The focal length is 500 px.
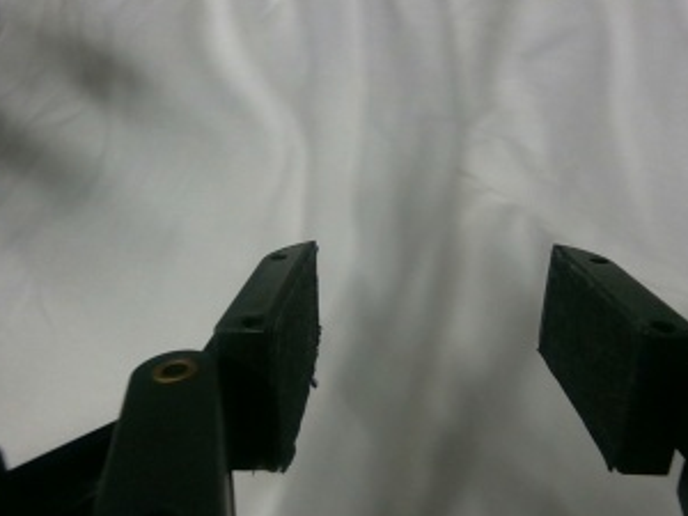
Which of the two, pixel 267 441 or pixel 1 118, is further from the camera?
pixel 1 118

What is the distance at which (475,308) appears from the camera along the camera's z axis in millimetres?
156

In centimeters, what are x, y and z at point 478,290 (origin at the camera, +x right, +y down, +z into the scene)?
(4.4, 1.0, 15.9)

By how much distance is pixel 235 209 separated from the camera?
19.7cm

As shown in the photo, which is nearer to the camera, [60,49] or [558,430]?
[558,430]

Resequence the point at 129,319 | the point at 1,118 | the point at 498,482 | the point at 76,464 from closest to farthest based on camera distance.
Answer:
the point at 76,464
the point at 498,482
the point at 129,319
the point at 1,118

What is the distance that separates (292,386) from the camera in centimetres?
8.2

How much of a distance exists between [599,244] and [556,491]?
0.261 feet

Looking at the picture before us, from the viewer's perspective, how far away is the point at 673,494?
0.12 meters

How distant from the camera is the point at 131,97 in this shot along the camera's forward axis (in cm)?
24.9

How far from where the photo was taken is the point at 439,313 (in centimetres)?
15.8

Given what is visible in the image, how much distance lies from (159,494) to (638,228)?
0.16 m

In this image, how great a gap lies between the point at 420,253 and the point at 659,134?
0.338 feet

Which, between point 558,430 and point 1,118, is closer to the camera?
point 558,430

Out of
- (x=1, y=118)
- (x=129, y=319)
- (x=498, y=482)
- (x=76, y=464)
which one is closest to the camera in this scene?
(x=76, y=464)

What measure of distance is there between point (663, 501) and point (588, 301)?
7.6 centimetres

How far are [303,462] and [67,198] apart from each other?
0.15 meters

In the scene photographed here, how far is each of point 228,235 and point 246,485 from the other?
0.293 ft

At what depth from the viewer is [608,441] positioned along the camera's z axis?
0.07m

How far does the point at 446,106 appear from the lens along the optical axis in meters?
0.21

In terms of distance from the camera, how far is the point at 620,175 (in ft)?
0.56

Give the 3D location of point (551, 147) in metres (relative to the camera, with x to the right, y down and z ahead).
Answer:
(0.079, -0.042, 0.185)

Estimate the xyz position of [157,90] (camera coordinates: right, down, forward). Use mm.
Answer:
(-90, -81, 249)
